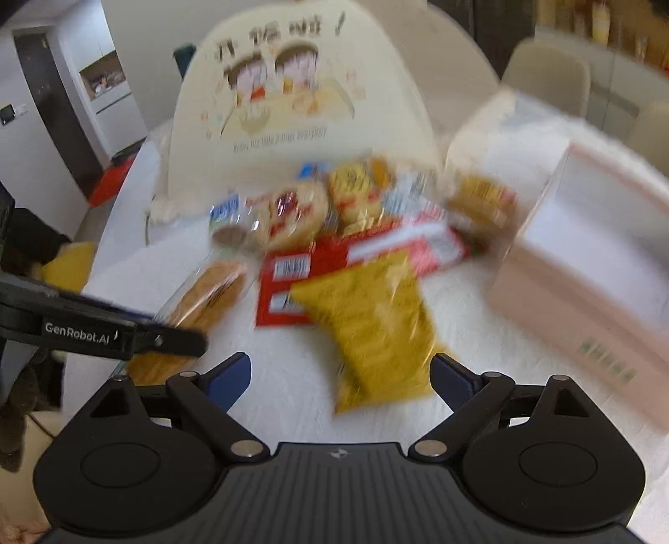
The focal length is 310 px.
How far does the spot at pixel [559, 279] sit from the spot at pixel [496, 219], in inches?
3.3 inches
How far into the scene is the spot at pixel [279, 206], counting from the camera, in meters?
0.276 meters
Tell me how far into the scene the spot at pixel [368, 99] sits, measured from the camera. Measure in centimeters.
30.4 centimeters
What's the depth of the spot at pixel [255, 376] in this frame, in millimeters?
205 millimeters
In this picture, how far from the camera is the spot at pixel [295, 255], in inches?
9.9 inches
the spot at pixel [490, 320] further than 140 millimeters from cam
yes
